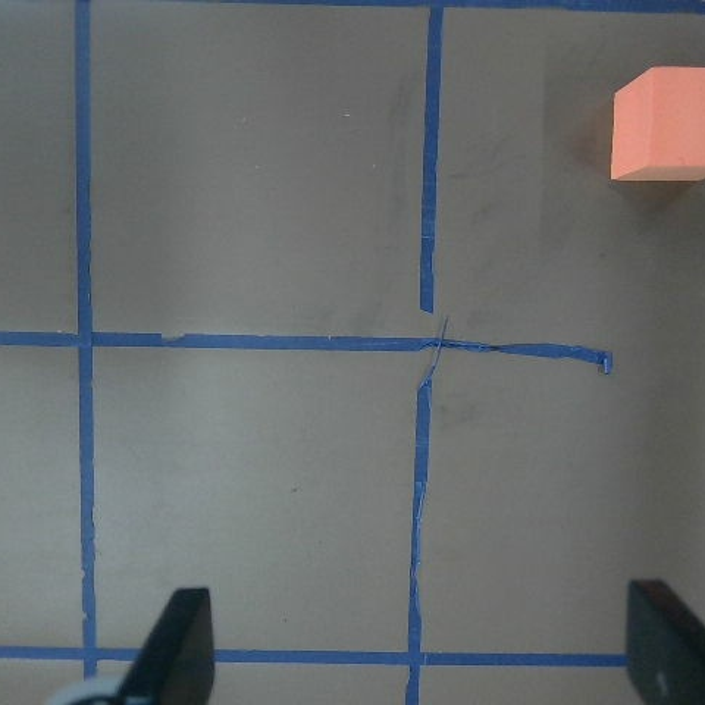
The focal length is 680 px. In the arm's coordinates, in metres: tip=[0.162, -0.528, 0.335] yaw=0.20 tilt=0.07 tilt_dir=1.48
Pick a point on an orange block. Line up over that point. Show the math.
Orange block: pixel (679, 116)
Going straight down, the gripper lands at: (376, 418)
Offset right in the picture ≈ 0.190 m
Offset up in the picture ≈ 0.191 m
Picture right, in the arm's axes = (cos(yaw), sin(yaw)) = (cos(0.20), sin(0.20)) = (0.980, 0.199)
Picture up, in the arm's axes = (-sin(yaw), cos(yaw)) = (-0.199, 0.980)
Move = offset right · picture right + offset up · picture up = 0.190 · (0.980, 0.199) + 0.191 · (-0.199, 0.980) = (0.148, 0.225) m
New position = tip + move = (0.162, -0.528) + (0.148, 0.225) = (0.310, -0.303) m
Length of the move = √(0.148² + 0.225²) = 0.269 m
Lined up before moving (within 0.02 m)? 0.269 ≥ 0.02, so no
